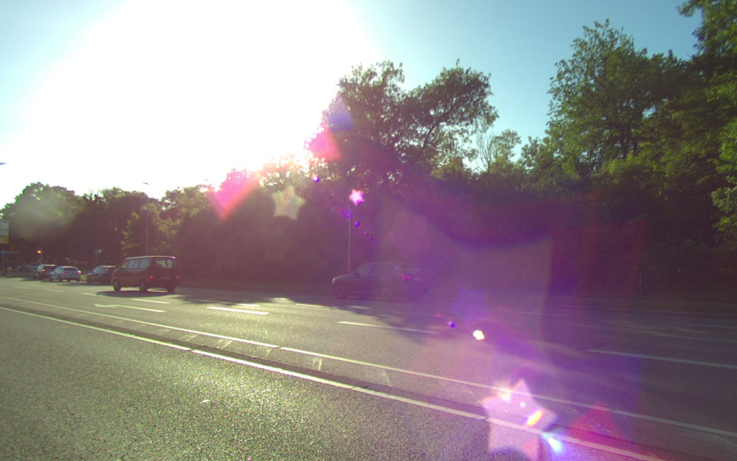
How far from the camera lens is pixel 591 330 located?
10785 mm

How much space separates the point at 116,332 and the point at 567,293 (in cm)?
1997

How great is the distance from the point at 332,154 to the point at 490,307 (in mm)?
19275

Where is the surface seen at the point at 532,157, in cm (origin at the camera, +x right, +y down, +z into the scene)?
(1692, -734, 5046)

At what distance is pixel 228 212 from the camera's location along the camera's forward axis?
51.3 metres

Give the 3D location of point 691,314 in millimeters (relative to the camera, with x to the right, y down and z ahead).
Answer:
(10201, 2591, 15174)

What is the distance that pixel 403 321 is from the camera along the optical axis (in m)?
12.5

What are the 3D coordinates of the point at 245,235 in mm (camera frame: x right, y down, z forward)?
(-10850, 467, 43373)

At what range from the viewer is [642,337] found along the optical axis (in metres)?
9.46

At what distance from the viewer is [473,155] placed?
1578 inches

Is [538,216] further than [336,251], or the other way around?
[336,251]

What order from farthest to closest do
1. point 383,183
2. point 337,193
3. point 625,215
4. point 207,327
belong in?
point 337,193 > point 383,183 > point 625,215 > point 207,327

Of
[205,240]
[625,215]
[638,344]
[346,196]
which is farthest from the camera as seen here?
[205,240]

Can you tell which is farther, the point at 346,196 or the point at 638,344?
the point at 346,196

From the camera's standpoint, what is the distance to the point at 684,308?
1589 centimetres

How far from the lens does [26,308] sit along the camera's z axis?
1692cm

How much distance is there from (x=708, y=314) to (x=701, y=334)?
5.84 metres

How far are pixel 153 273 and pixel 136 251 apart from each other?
1640 inches

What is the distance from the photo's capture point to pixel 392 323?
39.3 ft

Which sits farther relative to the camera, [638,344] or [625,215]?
[625,215]

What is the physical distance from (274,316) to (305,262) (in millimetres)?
23079

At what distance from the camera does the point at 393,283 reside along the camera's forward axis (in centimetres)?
1986

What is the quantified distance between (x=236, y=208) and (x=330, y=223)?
17658 millimetres
